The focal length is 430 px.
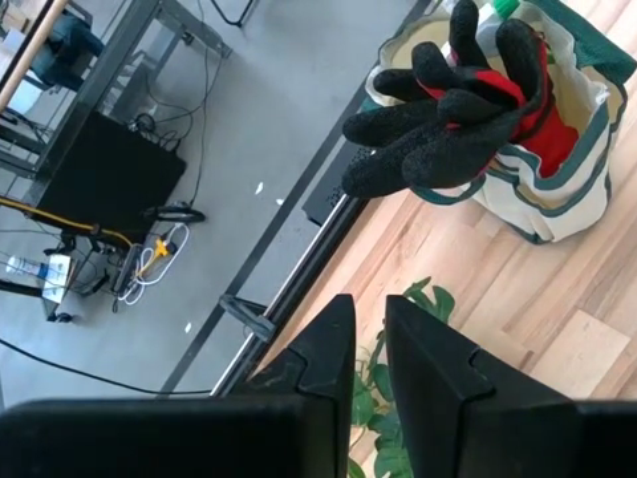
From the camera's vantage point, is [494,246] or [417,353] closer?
[417,353]

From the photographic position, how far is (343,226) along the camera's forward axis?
0.515 m

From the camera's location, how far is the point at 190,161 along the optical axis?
2449mm

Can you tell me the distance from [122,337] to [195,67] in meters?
1.724

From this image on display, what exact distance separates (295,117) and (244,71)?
0.637 metres

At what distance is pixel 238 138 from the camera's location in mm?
2243

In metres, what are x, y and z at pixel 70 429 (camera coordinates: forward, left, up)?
(0.036, 0.020, -0.016)

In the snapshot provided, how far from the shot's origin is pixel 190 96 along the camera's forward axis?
8.850ft

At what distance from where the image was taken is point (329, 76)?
198.2cm

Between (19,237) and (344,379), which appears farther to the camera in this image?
(19,237)

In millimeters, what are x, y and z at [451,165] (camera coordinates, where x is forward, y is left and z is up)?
(253, -79, 44)

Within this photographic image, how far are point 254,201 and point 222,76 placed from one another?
1.008 metres

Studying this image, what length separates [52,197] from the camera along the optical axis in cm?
202.2

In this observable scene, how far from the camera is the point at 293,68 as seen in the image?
217.1 centimetres

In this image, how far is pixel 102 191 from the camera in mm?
2181

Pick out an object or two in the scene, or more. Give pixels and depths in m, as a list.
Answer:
- red-and-black glove (462, 98): 0.263 m

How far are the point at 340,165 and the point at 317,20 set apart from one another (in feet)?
5.581

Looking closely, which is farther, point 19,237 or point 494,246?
point 19,237
